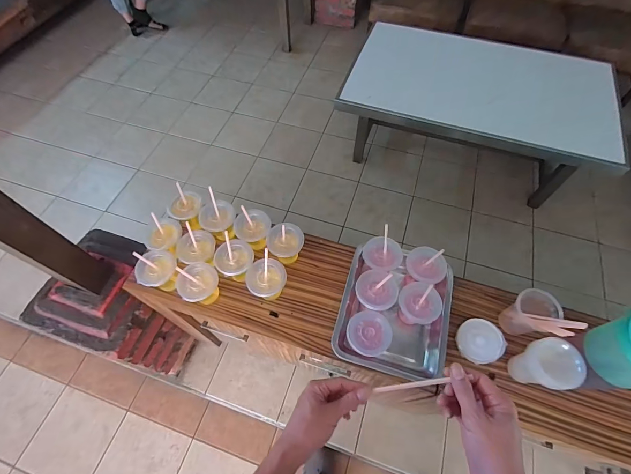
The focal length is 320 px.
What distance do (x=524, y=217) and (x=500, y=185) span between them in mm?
210

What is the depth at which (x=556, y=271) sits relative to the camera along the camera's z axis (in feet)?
5.074

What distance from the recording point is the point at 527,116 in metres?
1.347

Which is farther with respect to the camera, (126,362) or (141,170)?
(141,170)

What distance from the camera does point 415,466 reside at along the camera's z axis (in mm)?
1134

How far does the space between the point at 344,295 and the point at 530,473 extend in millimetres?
1011

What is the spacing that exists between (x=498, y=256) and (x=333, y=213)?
79.2cm

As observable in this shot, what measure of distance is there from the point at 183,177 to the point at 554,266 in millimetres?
1946

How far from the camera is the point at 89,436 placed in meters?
1.244

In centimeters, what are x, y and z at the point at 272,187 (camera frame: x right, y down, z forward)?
(-23.0, -26.5, 171.0)

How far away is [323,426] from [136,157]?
191.4 cm

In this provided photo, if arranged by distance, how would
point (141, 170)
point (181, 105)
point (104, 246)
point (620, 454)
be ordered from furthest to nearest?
point (181, 105) > point (141, 170) > point (104, 246) > point (620, 454)

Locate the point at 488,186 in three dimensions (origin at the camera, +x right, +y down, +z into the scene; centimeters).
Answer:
(89.7, -25.9, 165.7)

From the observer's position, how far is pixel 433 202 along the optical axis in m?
1.639

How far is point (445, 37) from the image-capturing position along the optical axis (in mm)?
1381

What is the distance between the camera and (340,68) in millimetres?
2101

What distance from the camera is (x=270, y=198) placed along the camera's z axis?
1.666 metres

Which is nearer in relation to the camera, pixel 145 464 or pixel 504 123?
pixel 145 464

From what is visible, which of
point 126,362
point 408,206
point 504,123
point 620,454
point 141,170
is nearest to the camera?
point 620,454

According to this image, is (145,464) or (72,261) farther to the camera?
(145,464)

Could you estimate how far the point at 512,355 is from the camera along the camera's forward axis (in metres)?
0.718

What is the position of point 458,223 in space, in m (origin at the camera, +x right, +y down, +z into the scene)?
(0.697, -0.064, 1.563)

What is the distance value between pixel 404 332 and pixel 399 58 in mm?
1203
